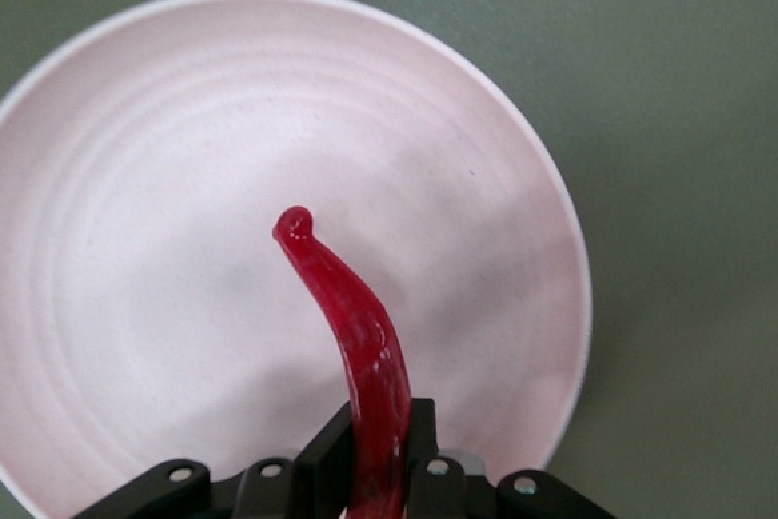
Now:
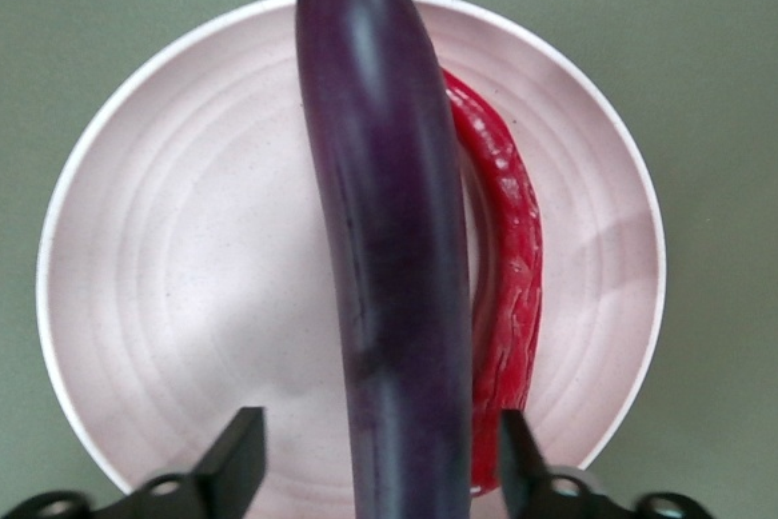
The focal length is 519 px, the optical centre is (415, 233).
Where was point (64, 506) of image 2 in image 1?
on the gripper
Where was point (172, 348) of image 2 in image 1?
[86, 302]
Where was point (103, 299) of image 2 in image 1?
[26, 234]
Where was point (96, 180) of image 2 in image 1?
[45, 116]
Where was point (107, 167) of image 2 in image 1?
[58, 106]
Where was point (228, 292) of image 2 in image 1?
[154, 259]
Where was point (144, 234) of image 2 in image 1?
[84, 181]
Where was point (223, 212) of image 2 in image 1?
[167, 178]
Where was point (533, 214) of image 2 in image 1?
moved
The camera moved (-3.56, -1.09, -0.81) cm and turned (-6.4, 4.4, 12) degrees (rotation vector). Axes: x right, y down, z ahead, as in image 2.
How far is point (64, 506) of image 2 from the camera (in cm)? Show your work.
Same point in image 1: it moves with the camera, so can't triangulate
Depth by eye ≈ 10.1 cm
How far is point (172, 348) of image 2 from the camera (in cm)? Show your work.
Same point in image 1: (86, 302)
Lens distortion: small
Without the rotation = (86, 302) rotated by (6.4, -4.4, -12) degrees = (50, 319)
Shift in x = 50 − 172 = -122 px
Pixels from centre = 50 − 415 = -365 px
Depth = (focal length × move right − pixels from centre × move ahead) / shift = (519 × (-3.56) − (-365) × (-0.81)) / (-122) = (-1847.64 − 295.65) / (-122) = -2143.29 / (-122) = 17.6 cm
